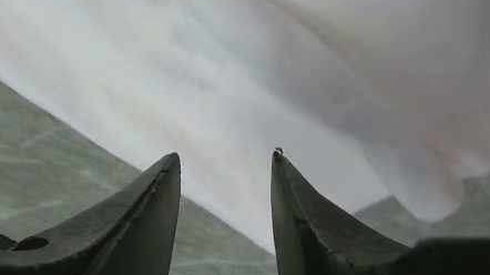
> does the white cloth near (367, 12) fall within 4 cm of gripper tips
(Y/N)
N
